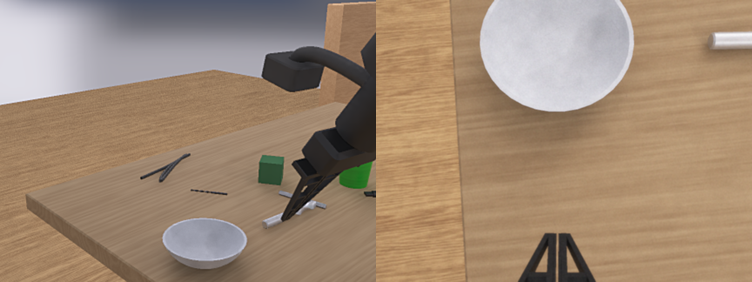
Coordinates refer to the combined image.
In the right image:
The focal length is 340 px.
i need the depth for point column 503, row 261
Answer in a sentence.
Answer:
Judging by eye, point column 503, row 261 is 23.3 centimetres from the camera.
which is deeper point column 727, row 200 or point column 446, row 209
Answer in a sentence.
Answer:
Out of point column 727, row 200 and point column 446, row 209, the one further from the camera is point column 446, row 209.
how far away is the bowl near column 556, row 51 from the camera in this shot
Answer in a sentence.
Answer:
In camera coordinates, the bowl near column 556, row 51 has a depth of 26.1 centimetres.
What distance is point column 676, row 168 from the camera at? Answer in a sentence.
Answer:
The estimated depth of point column 676, row 168 from the camera is 24.7 centimetres.
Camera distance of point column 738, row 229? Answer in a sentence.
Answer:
From where the picture was taken, point column 738, row 229 is about 23.8 centimetres away.
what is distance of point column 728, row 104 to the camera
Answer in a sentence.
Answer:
From the lens, point column 728, row 104 is about 25.7 centimetres away.
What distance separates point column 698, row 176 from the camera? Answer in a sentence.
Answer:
The picture puts point column 698, row 176 at a depth of 24.6 centimetres.
